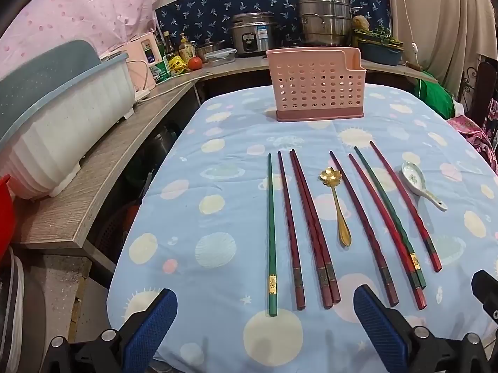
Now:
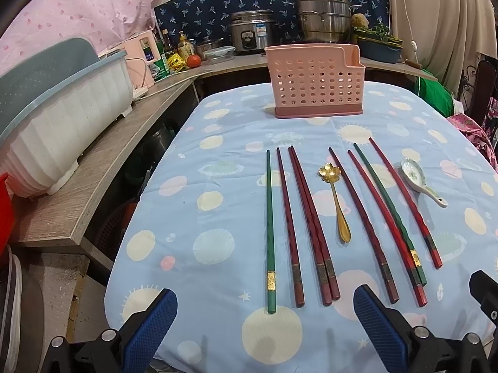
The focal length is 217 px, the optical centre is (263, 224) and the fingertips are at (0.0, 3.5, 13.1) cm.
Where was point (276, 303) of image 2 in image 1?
[277, 306]
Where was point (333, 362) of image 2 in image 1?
[332, 363]
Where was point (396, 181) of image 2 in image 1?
[396, 185]
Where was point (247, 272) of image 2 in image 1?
[248, 276]
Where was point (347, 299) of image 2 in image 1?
[347, 301]
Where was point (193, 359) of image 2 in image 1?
[195, 361]
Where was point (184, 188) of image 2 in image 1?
[186, 192]
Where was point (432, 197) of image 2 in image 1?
[432, 201]
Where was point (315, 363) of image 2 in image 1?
[314, 364]
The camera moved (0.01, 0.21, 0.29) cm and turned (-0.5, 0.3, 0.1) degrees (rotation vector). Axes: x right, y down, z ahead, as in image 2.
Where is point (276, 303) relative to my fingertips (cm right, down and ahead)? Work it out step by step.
Same point in image 1: (277, 306)
Lens distortion: small
Corrected for the turn = (277, 306) rotated by (0.5, -0.3, -0.1) degrees = (276, 304)
Disparity in y = 304 - 303 = 1 px, too small to triangulate
Estimated depth ≈ 18.6 cm
Right of the camera ≈ 1.2 cm
Down from the camera ≈ 7.1 cm
From the fingertips = (right, down, depth) - fingertips = (1.2, 7.1, 18.6) - (0.0, 3.5, 13.1) = (1.2, 3.6, 5.5) cm
Between the fingers? no
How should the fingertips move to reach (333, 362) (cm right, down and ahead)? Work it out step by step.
Same point in image 1: (332, 363)
Lens distortion: too large to triangulate
Estimated depth ≈ 14.5 cm
Right of the camera ≈ 5.8 cm
Down from the camera ≈ 11.4 cm
From the fingertips = (right, down, depth) - fingertips = (5.8, 11.4, 14.5) - (0.0, 3.5, 13.1) = (5.8, 7.9, 1.4) cm
Between the fingers? no
